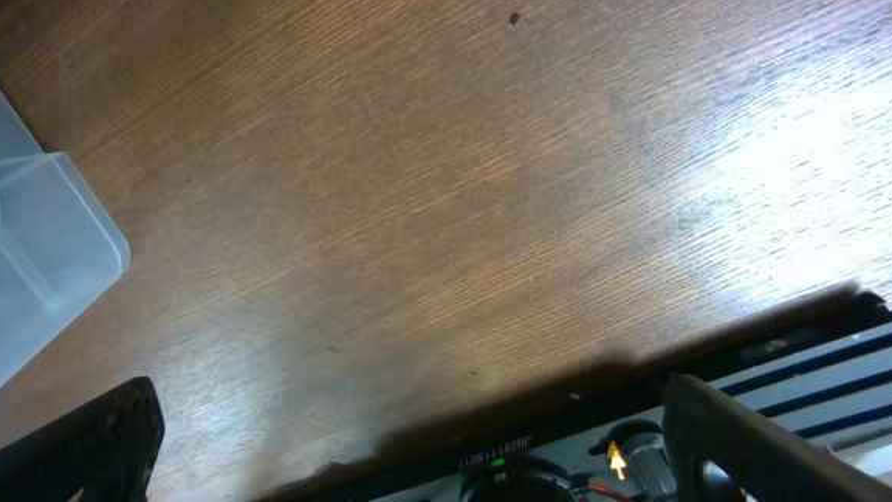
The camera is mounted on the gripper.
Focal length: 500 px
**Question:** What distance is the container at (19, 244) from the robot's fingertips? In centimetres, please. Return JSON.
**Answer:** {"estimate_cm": 29.7}

